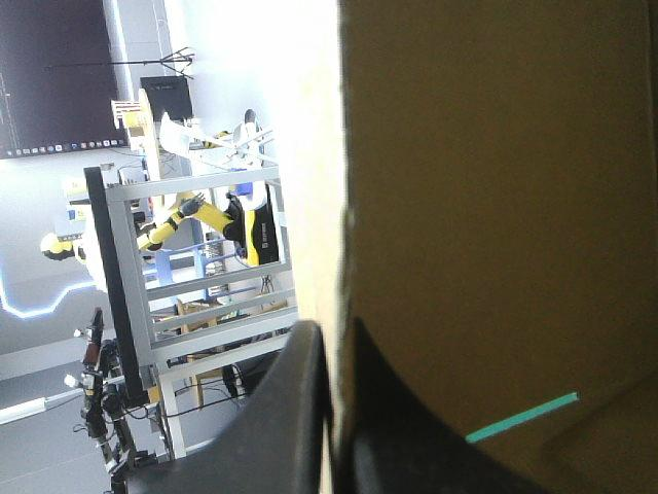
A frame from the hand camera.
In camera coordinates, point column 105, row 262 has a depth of 6.5 feet.
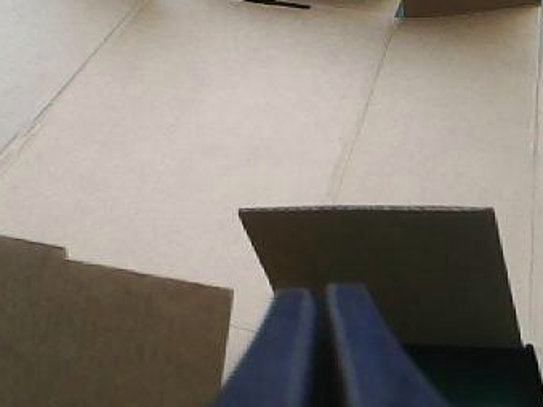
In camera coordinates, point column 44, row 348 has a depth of 0.9 feet.
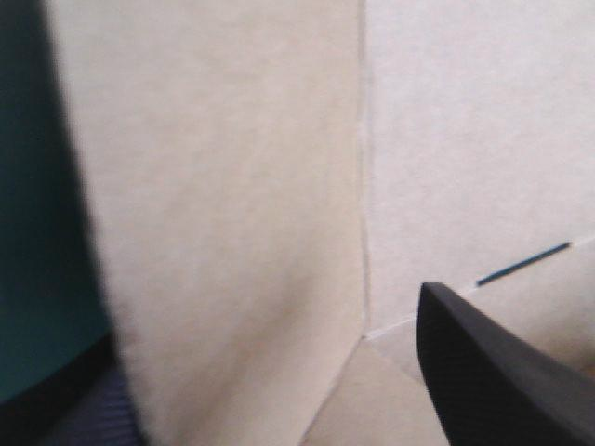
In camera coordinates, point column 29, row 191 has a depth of 0.4 feet.
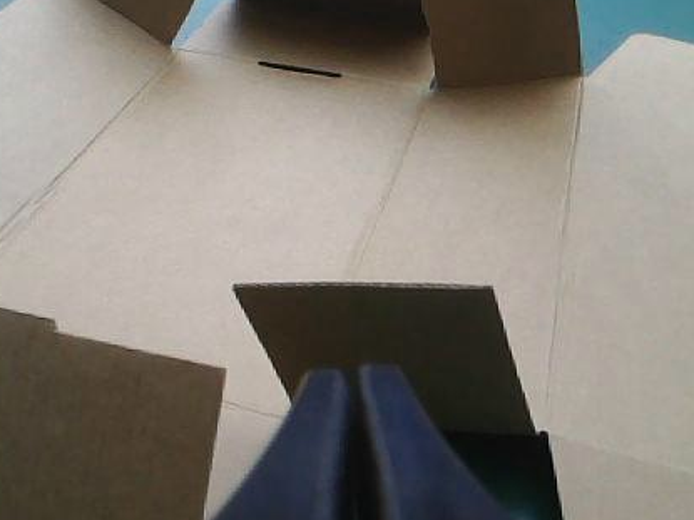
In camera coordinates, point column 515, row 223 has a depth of 1.4 feet.
